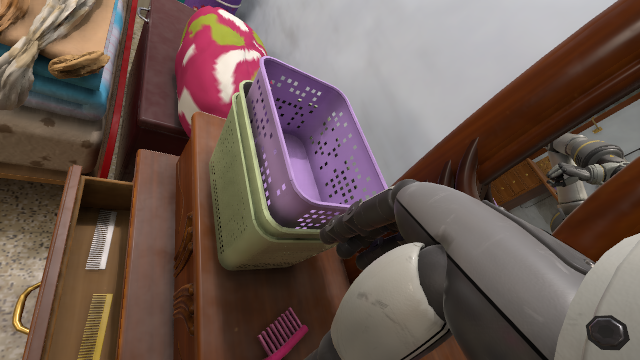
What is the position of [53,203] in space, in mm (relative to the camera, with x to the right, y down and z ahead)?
(-962, 85, 1068)

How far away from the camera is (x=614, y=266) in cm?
4.2

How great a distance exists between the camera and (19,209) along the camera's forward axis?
1000 mm

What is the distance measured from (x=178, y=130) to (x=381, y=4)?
728mm

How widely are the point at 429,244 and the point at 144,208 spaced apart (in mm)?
673

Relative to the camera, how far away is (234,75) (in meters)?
0.863

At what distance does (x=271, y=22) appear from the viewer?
1.382m

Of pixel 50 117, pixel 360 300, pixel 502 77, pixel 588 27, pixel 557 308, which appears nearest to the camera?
pixel 557 308

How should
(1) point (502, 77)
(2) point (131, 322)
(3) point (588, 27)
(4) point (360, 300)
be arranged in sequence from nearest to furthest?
1. (4) point (360, 300)
2. (3) point (588, 27)
3. (2) point (131, 322)
4. (1) point (502, 77)

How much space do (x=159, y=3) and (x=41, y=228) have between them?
994mm

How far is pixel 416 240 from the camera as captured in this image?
0.282ft

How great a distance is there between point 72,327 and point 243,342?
1.311 ft

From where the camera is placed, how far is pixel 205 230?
519 mm

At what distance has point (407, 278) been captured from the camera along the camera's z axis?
2.81 inches

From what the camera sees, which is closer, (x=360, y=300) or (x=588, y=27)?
(x=360, y=300)

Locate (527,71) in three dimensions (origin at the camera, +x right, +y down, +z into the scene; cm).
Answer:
(31.4, -16.4, 44.7)

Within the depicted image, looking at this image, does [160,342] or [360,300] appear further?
[160,342]

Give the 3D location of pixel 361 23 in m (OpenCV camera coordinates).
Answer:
(0.123, -0.466, 0.880)

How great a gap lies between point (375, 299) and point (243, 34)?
1.104m

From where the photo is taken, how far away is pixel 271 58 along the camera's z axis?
47.4 centimetres

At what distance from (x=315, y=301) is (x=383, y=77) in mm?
570

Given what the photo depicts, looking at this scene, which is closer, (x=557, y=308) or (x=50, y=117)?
(x=557, y=308)

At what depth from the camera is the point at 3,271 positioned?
2.939 feet
